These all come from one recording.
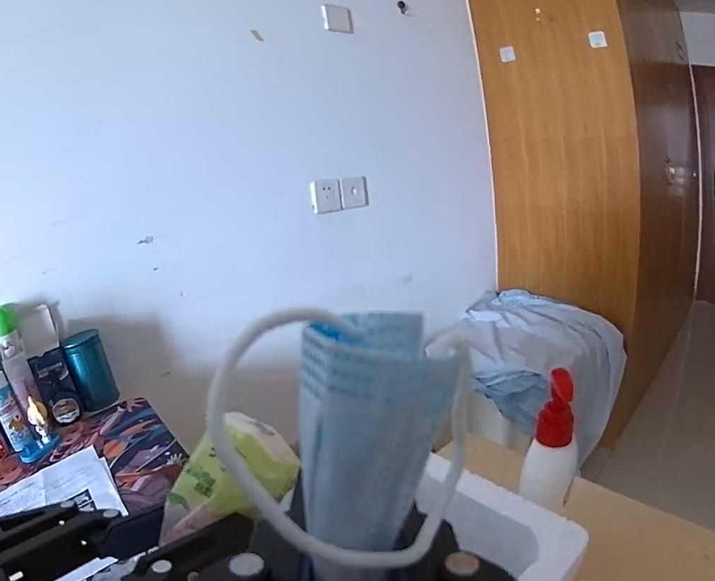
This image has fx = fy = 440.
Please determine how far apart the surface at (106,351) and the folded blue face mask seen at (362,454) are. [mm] About 903 mm
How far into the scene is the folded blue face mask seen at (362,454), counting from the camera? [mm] About 69 mm
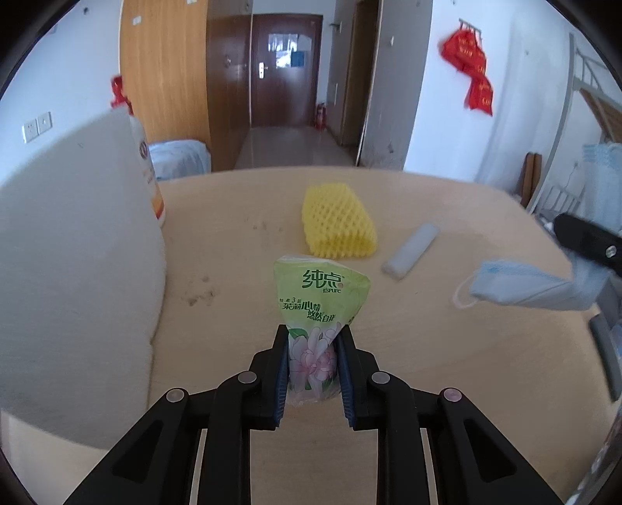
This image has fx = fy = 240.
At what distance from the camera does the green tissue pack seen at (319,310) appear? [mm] About 110 mm
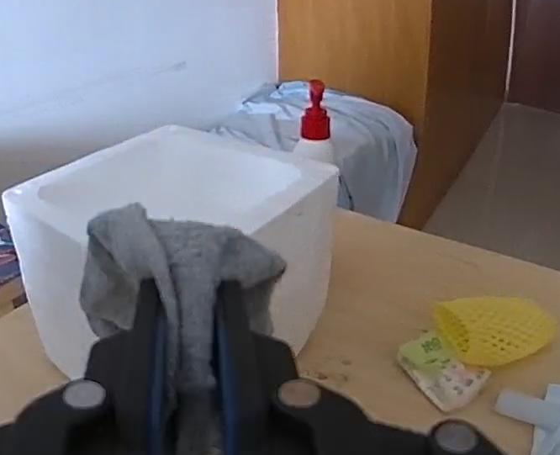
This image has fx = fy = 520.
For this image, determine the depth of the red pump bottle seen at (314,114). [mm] About 455 mm
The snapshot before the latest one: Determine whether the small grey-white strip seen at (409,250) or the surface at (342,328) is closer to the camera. The surface at (342,328)
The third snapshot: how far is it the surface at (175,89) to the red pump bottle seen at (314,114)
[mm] About 1098 mm
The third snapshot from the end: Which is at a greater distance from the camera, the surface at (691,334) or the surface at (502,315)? The surface at (691,334)
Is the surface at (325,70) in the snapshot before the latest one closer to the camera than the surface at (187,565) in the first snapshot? No
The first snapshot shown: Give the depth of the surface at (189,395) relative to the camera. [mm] About 937 mm
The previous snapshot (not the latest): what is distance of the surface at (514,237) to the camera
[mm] About 300 mm
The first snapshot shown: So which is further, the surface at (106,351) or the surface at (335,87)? The surface at (335,87)
